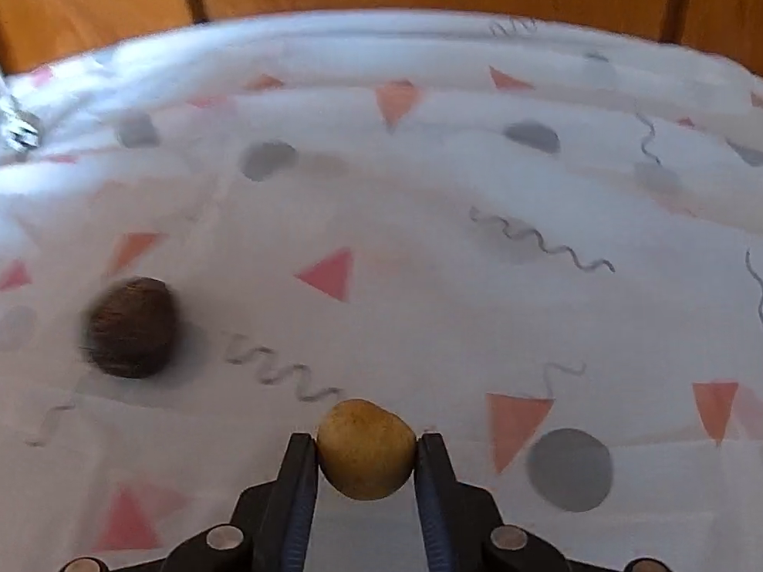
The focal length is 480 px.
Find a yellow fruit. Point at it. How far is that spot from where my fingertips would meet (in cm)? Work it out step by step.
Where the fingertips would meet: pixel (368, 451), depth ~ 12.9 cm
Yellow fruit: pixel (364, 442), depth ~ 11.2 cm
Ahead = object depth - fingertip depth = 11.2 - 12.9 = -1.7 cm
Right of the fingertips ~ -0.1 cm
Down from the fingertips ~ -0.7 cm
Straight-line distance = sqrt(ahead**2 + right**2 + down**2) = sqrt((-1.7)**2 + (-0.1)**2 + (-0.7)**2) = 1.8 cm
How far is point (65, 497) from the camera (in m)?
0.142
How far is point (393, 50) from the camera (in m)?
0.285
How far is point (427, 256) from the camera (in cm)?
19.5
